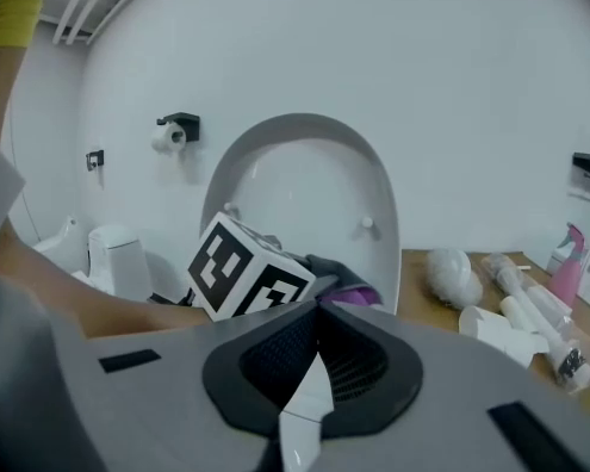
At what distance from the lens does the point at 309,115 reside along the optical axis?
230 mm

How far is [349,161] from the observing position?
24.2 cm

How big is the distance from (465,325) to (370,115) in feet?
1.808

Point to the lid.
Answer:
(305, 180)

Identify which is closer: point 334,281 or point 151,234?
point 334,281

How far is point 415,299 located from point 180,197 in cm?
92.0

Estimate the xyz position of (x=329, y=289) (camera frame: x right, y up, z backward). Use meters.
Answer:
(0.050, -0.079, -0.260)

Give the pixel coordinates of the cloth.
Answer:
[348,290]

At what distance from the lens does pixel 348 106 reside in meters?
0.426

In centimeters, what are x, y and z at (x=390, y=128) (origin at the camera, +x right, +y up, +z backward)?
(26.8, 30.5, -41.1)

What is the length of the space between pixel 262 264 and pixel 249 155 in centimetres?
25.7

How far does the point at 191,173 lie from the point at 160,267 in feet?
2.199

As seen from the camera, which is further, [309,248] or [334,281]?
[309,248]

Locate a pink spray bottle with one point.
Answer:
(565, 280)

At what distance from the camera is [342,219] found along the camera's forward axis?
26.3cm

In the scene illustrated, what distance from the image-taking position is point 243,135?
0.279 metres

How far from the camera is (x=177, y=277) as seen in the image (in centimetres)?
95.3

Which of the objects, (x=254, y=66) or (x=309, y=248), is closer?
(x=309, y=248)

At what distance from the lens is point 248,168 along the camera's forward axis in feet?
1.043

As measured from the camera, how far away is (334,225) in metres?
0.270
